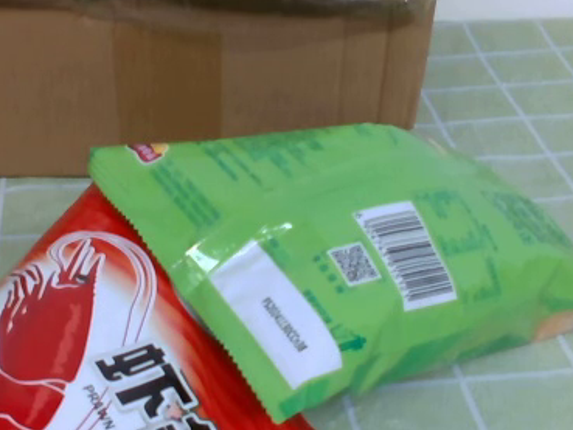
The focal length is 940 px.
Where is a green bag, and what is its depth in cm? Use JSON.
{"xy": [367, 258], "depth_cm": 31.7}
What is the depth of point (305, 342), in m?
0.300
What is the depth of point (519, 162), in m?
0.521
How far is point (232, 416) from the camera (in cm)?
31.2
